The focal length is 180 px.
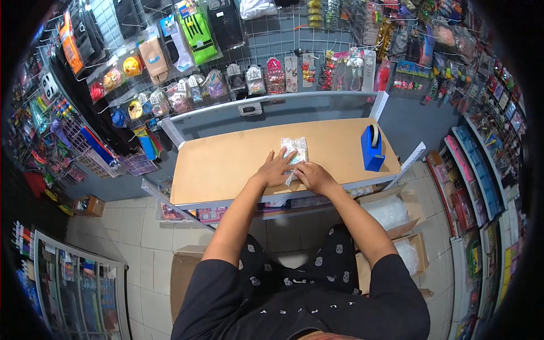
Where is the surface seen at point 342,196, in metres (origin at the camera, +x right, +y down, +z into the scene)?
(0.211, 0.064, 0.450)

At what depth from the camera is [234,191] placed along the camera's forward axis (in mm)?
569

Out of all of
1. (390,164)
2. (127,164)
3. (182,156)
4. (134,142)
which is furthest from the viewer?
(127,164)

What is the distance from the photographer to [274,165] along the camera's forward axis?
552 millimetres

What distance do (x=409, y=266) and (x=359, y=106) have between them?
33.82 inches

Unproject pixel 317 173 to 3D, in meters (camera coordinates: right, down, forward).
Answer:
(0.144, 0.001, 0.479)

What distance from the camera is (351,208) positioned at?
42.7cm

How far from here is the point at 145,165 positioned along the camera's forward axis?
104.5 cm

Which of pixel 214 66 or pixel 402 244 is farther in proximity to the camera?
pixel 402 244

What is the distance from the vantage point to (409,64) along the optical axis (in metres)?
0.486

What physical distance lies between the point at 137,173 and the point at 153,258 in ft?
2.483

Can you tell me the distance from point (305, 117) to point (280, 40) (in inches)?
16.87

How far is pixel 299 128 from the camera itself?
66.6cm

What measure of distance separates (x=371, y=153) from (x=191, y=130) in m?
0.878

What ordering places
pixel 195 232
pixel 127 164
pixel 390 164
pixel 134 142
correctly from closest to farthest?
1. pixel 390 164
2. pixel 134 142
3. pixel 127 164
4. pixel 195 232

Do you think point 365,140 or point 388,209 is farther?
point 388,209

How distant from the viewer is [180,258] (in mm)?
759

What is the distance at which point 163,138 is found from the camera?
2.643 ft

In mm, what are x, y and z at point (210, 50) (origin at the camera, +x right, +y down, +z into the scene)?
(-183, -398, 445)

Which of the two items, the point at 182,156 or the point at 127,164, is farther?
the point at 127,164

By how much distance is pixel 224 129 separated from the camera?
901 millimetres

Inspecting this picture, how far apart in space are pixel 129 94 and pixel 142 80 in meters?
0.100

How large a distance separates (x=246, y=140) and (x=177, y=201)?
1.151ft
